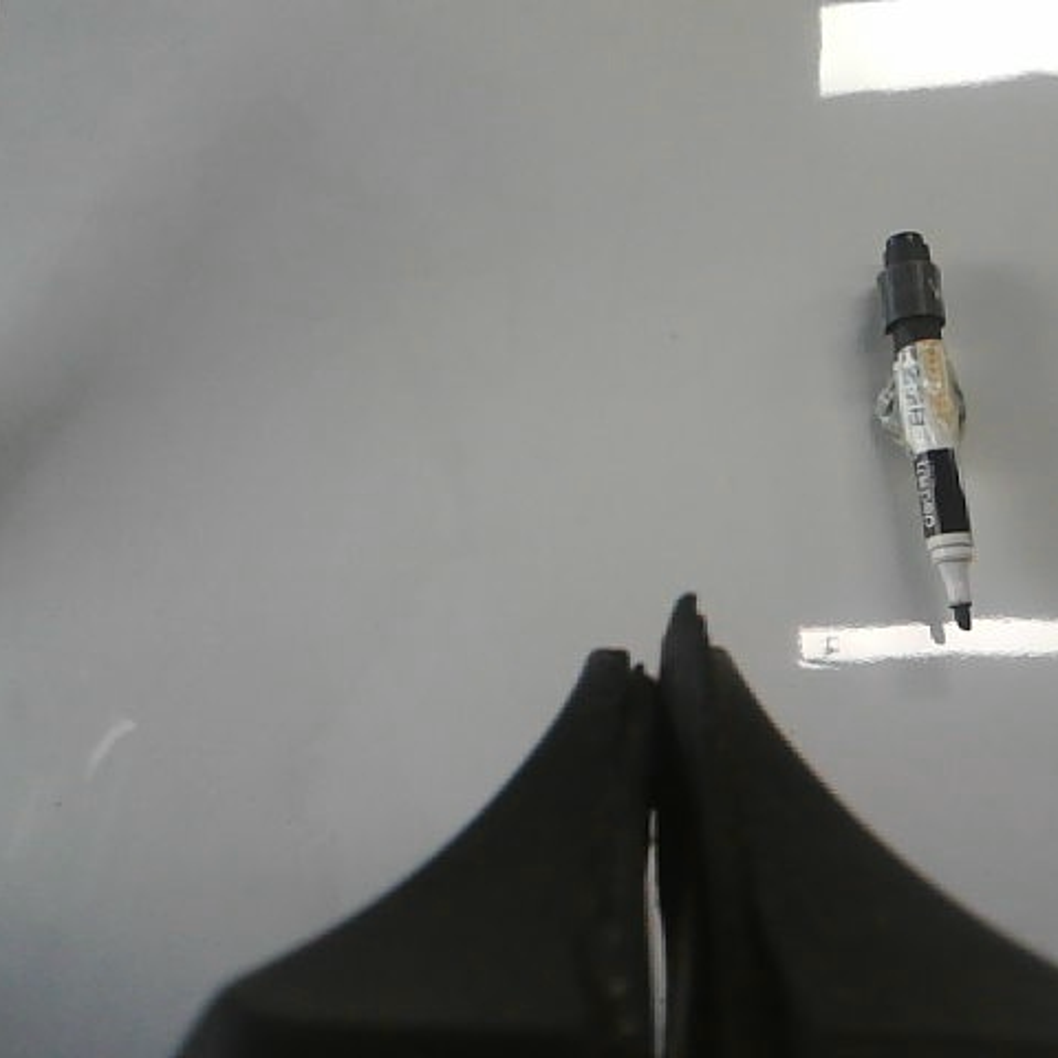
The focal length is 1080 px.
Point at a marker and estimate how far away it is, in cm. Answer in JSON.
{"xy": [922, 408], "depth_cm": 35.8}
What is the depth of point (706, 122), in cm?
41.7
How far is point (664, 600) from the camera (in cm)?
37.3
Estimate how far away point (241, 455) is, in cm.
39.6
